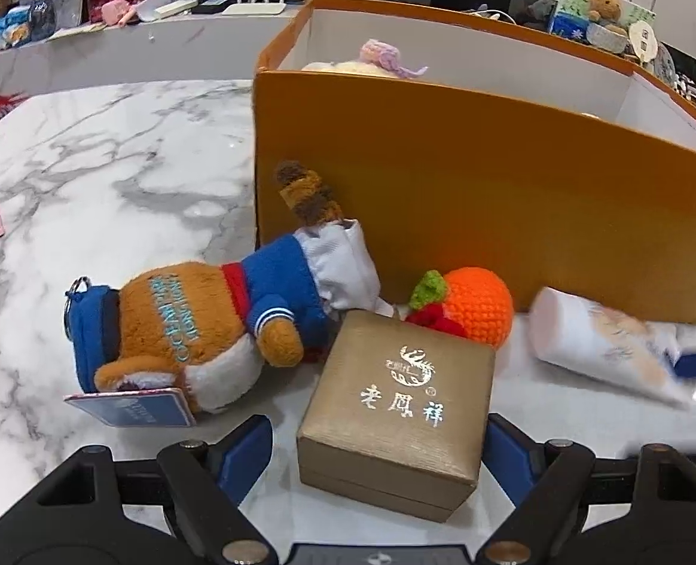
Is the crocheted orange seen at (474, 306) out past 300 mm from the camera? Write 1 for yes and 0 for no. 0
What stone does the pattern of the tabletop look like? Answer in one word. Marble
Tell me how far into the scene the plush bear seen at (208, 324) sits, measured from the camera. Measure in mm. Approximately 146 mm.
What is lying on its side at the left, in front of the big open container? It is a brown plush toy wearing blue and white clothes.
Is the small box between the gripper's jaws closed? Yes, its lid is shut.
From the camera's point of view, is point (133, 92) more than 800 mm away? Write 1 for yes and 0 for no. 0
